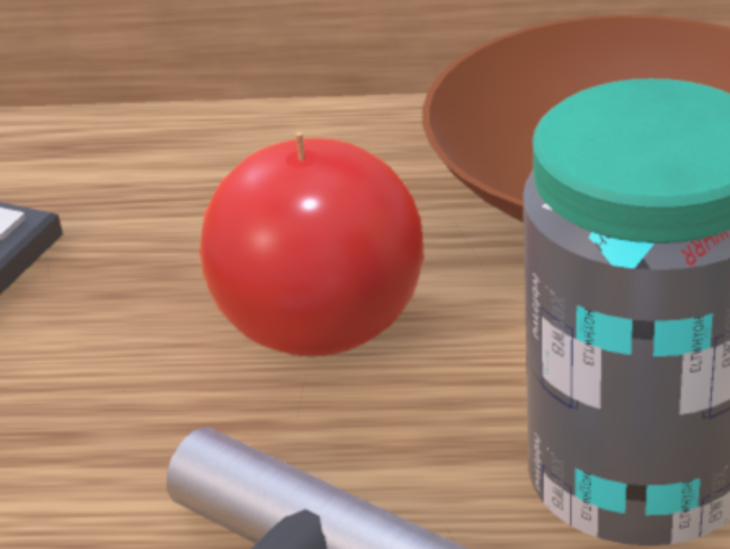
<question>Distance of the surface at (699, 5) from the lens? Roughly is fine.</question>
<answer>997 mm</answer>
<question>Is it the surface at (621, 36) or the surface at (642, 185) that's farther from the camera?</question>
<answer>The surface at (621, 36)</answer>
<question>Which is farther away in this picture, the jar near (649, 306) or the surface at (366, 334)?</question>
<answer>The surface at (366, 334)</answer>
<question>camera to the surface at (229, 455) distance pls
Roughly is fine.</question>
<answer>466 mm</answer>
